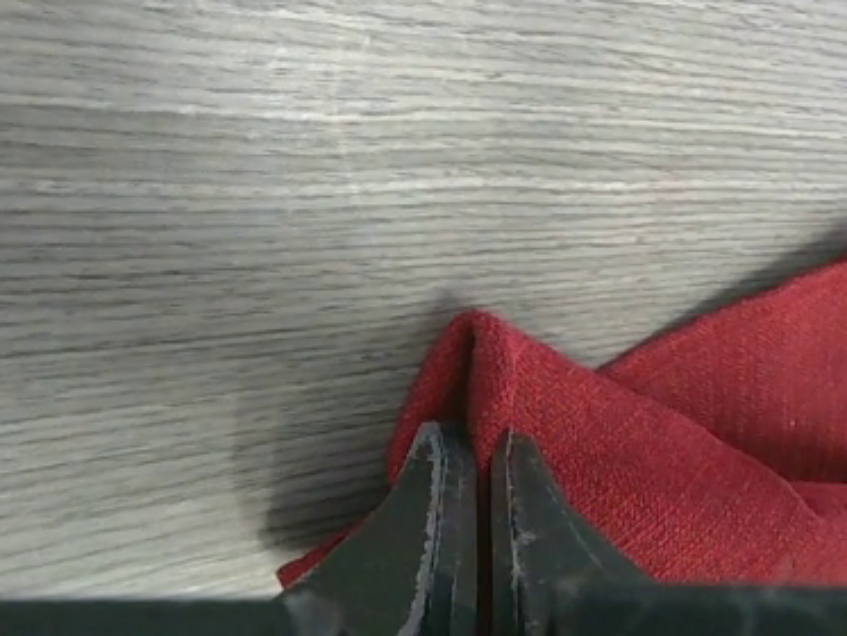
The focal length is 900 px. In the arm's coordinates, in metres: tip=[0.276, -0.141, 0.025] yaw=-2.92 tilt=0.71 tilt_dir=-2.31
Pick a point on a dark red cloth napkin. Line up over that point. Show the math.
Dark red cloth napkin: at (716, 450)
Where the gripper would land: (449, 420)
Error right in the picture ≈ 0.058 m
Error up in the picture ≈ -0.023 m
Picture right, in the arm's axes = (cos(yaw), sin(yaw)) = (cos(-2.92), sin(-2.92)) = (-0.976, -0.220)
Picture up, in the arm's axes = (-sin(yaw), cos(yaw)) = (0.220, -0.976)
Move = error right * picture right + error up * picture up = 0.058 * (-0.976, -0.220) + (-0.023) * (0.220, -0.976) = (-0.062, 0.010) m
New position = tip + move = (0.276, -0.141) + (-0.062, 0.010) = (0.214, -0.131) m
Length of the move = sqrt((-0.062)^2 + 0.010^2) = 0.063 m
Lined up before the move (within 0.02 m)? 0.063 >= 0.02, so no
